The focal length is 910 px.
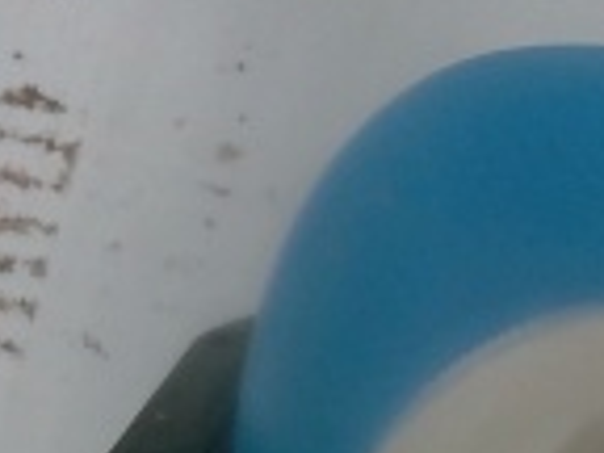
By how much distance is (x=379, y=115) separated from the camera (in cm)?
24.3

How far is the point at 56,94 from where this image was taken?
260 mm

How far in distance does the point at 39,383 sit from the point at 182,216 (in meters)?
0.060

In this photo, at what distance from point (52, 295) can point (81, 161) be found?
0.037m

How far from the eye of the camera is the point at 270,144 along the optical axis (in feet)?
0.816

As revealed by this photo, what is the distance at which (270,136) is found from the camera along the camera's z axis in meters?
0.249

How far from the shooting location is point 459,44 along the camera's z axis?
24.0cm

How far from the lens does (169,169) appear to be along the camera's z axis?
0.831ft

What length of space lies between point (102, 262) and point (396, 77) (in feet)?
0.304

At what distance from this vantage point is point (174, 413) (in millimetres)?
88

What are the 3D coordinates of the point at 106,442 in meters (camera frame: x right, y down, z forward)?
(-0.052, 0.059, 0.254)

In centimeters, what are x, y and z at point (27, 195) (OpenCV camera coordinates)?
(-7.2, -0.8, 26.0)

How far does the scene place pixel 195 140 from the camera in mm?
252

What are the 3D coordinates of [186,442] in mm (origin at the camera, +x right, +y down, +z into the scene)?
(-10, 19, 82)

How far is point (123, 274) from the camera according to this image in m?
0.254
